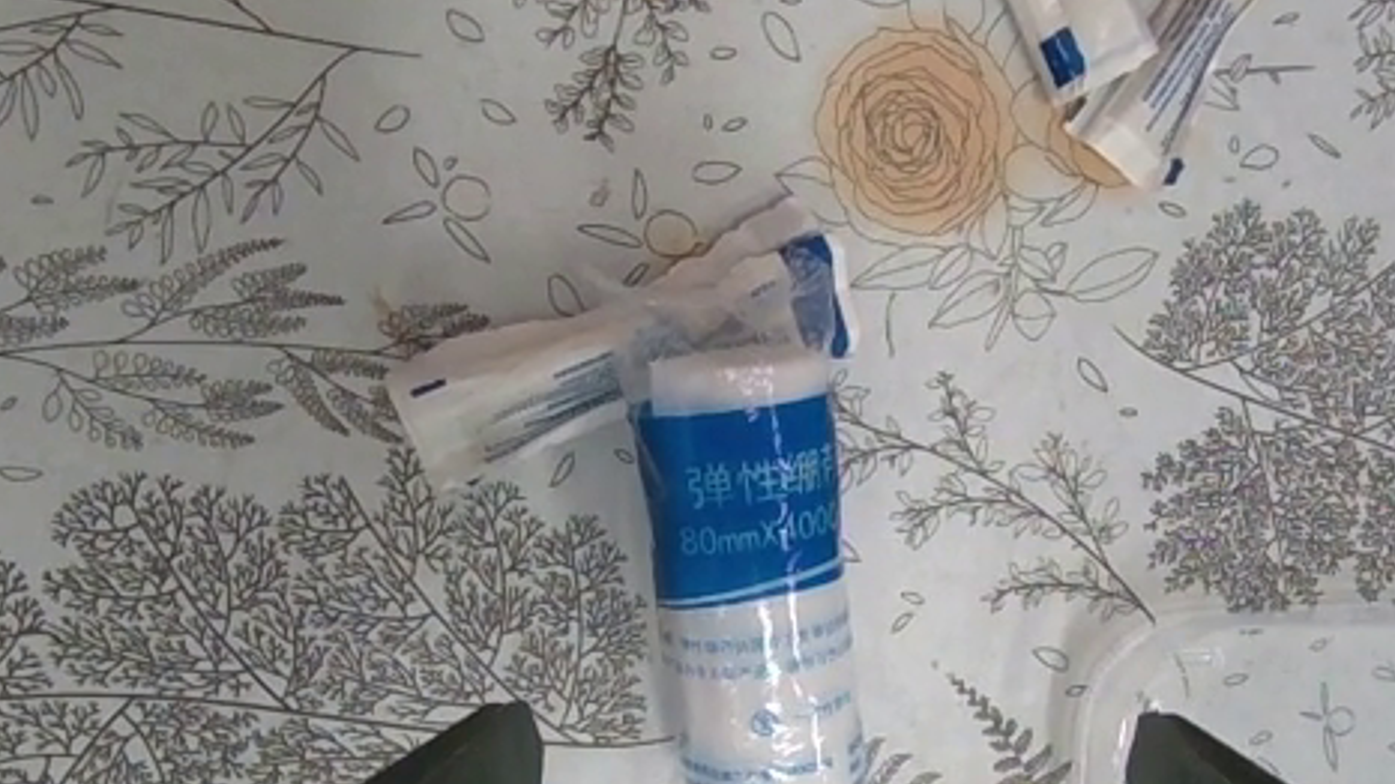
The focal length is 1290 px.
The distance from the camera to the blue label at (x=740, y=468) is 0.214 m.
From the image, the width of the blue label at (x=740, y=468) is estimated at 0.032 m.
